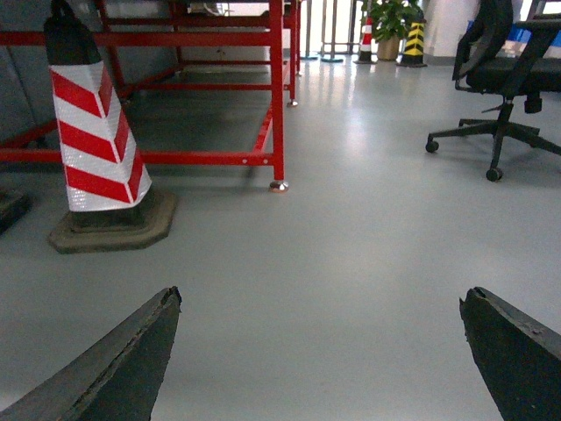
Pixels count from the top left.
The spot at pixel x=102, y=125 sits 1.0 metres from the camera.
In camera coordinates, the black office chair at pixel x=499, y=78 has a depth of 1.4 metres.
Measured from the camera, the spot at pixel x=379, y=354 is 0.8 metres away.
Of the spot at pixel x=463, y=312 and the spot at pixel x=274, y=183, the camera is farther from the spot at pixel x=274, y=183.
